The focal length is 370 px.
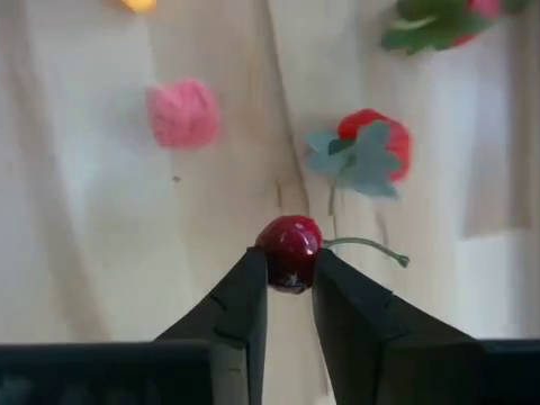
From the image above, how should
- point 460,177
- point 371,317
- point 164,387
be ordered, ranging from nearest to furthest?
point 164,387 → point 371,317 → point 460,177

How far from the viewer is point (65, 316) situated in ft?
0.502

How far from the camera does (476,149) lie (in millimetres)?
179

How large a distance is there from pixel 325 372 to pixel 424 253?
0.077 metres

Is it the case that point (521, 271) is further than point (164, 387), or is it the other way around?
point (521, 271)

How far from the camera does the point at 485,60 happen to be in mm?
173

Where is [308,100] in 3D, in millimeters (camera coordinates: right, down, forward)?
(17, -45, 161)

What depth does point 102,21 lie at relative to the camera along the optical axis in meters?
0.142

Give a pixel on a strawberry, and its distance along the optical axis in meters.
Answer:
(371, 143), 0.145 meters

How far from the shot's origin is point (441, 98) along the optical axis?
0.172 metres

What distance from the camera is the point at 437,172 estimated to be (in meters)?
0.177

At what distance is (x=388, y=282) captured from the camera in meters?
0.181

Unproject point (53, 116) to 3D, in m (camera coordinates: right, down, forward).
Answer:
(-0.086, -0.034, 0.142)

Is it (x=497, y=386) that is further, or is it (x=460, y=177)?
(x=460, y=177)

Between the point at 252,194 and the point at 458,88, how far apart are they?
10.9 centimetres

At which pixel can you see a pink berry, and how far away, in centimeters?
(181, 113), 14.6 centimeters

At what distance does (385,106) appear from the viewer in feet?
0.549

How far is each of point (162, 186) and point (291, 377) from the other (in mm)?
110

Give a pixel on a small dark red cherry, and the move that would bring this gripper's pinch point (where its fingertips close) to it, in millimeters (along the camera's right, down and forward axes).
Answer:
(288, 252), offset (-3, -5, -6)

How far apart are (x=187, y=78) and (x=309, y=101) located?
2.10 inches
